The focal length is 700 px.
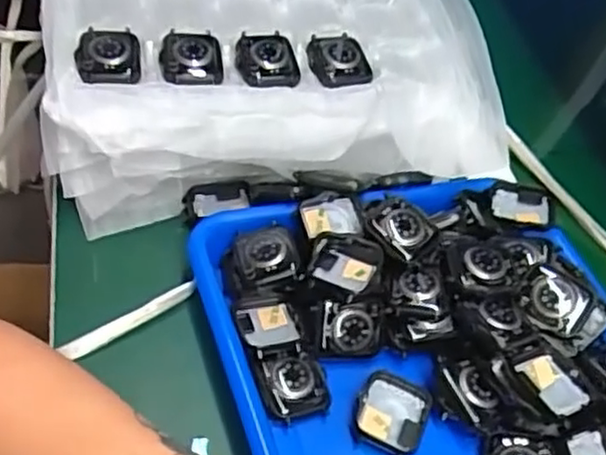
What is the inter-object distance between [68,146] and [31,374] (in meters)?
0.165

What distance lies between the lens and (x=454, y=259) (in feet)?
1.394

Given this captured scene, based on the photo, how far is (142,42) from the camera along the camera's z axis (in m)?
0.441

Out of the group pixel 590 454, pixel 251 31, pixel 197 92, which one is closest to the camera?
pixel 590 454

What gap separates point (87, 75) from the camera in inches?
16.35

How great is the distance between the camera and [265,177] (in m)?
0.468

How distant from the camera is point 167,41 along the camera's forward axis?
0.443m

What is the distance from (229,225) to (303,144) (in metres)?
0.067

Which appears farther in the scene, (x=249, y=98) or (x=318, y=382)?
(x=249, y=98)

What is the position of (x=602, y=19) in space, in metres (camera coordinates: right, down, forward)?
(0.409, -0.284, 0.997)

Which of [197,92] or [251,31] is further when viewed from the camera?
[251,31]

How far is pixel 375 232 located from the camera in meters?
0.428

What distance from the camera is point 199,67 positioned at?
1.422ft

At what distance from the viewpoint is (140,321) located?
390mm

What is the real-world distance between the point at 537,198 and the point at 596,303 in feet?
0.306

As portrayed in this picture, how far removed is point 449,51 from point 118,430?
0.349 m

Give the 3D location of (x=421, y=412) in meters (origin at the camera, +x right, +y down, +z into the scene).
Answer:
(0.065, 0.103, 0.388)

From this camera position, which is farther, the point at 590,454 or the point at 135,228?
the point at 135,228

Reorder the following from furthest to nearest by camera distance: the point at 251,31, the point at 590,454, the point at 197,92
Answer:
the point at 251,31, the point at 197,92, the point at 590,454

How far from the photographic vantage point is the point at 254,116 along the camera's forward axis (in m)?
0.421

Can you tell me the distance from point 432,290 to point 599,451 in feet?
0.405

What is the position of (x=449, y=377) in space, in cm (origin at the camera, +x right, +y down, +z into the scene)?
(8.1, 8.4, 39.0)

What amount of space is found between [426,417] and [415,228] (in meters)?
0.113
